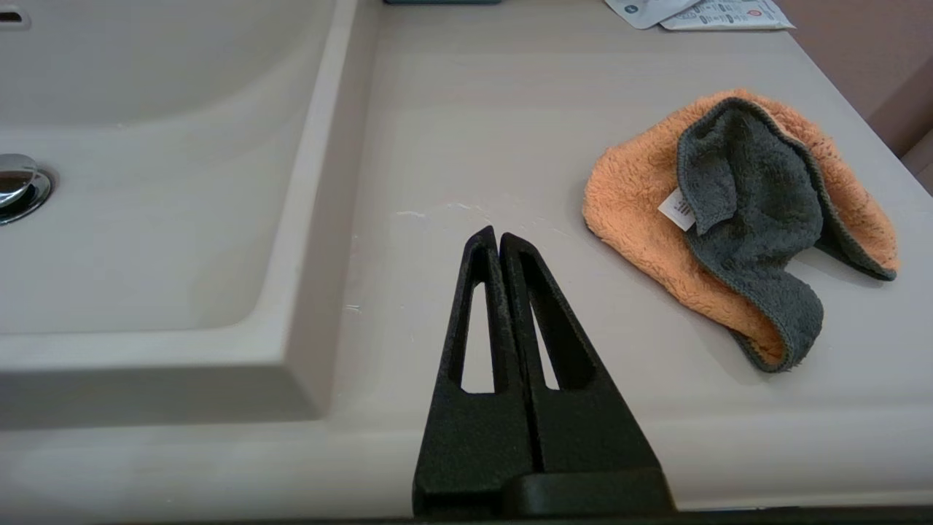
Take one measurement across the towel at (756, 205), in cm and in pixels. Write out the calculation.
True span: about 12.2 cm
Opposite edges: (679, 300), (818, 130)
Span in pixels = sqrt((818 - 679)^2 + (300 - 130)^2) = 220 px
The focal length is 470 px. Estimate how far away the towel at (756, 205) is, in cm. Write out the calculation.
Depth = focal length * true span / span in pixels = 470 * 12.2 / 220 = 26.1 cm
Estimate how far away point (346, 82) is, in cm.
28.9
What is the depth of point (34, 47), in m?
0.371
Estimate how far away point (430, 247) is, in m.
0.268
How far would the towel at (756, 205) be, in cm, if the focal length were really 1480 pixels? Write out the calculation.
Depth = focal length * true span / span in pixels = 1480 * 12.2 / 220 = 82.1 cm
